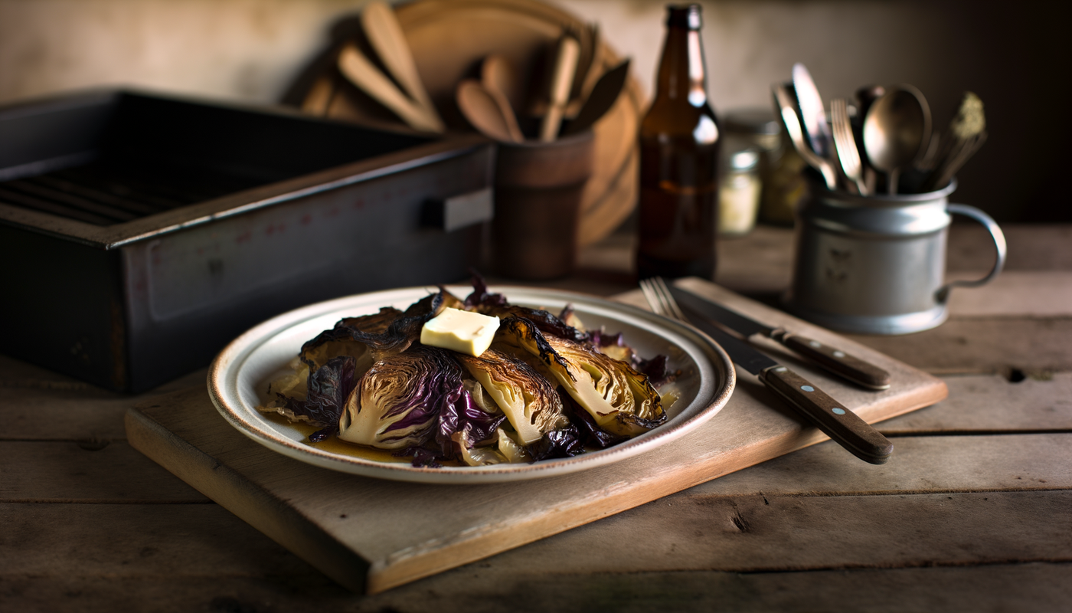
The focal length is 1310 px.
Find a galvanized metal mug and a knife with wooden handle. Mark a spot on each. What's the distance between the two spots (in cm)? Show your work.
Galvanized metal mug: pixel (877, 261), depth ≈ 82.3 cm
Knife with wooden handle: pixel (789, 342), depth ≈ 76.0 cm
Offset in the image plane ≈ 8.3 cm
Depth offset = 82.3 − 76.0 = 6.3 cm
Straight-line distance = √(offset in the image plane² + depth offset²) = √(8.3² + 6.3²) = 10.4 cm
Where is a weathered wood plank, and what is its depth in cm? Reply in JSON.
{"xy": [474, 510], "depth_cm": 59.0}
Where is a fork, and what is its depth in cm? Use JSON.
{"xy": [782, 382], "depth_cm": 69.2}
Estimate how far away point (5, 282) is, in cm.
73.0
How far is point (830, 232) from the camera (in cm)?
83.2
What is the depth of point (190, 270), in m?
0.714
